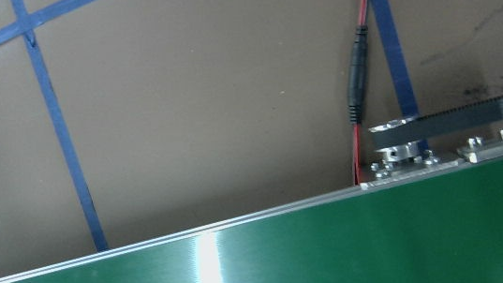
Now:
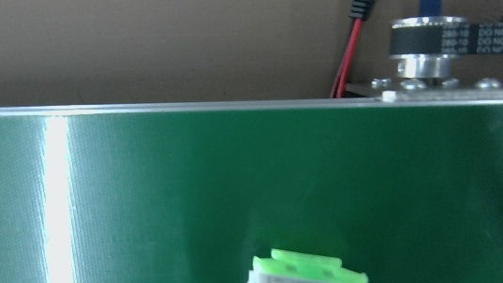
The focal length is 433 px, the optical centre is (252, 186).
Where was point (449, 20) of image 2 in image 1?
[403, 121]
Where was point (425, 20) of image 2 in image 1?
[388, 125]
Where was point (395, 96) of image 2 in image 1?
[367, 185]
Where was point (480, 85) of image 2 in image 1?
[426, 163]
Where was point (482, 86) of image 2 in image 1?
[428, 163]
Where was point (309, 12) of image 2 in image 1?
[323, 127]
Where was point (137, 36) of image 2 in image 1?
[220, 171]
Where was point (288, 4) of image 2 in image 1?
[308, 126]
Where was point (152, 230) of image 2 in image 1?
out of view
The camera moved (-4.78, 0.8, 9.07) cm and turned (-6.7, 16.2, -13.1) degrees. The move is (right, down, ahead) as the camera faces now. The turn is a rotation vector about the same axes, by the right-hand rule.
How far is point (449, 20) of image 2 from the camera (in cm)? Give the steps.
In image 1: (403, 121)
Lens distortion: small
Corrected for the turn = (403, 121) rotated by (6.7, -16.2, 13.1) degrees = (293, 95)
Disparity in x = 293 − 449 = -156 px
Pixels from centre = 293 − 252 = 41 px
Depth = (focal length × move right − pixels from centre × move ahead) / disparity = (433 × (-4.78) − 41 × 9.07) / (-156) = (-2069.74 − 371.87) / (-156) = -2441.61 / (-156) = 15.7 cm
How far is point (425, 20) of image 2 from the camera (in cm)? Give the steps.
In image 1: (388, 125)
Lens distortion: small
Corrected for the turn = (388, 125) rotated by (6.7, -16.2, 13.1) degrees = (279, 95)
Disparity in x = 279 − 425 = -146 px
Pixels from centre = 279 − 252 = 27 px
Depth = (focal length × move right − pixels from centre × move ahead) / disparity = (433 × (-4.78) − 27 × 9.07) / (-146) = (-2069.74 − 244.89) / (-146) = -2314.63 / (-146) = 15.9 cm
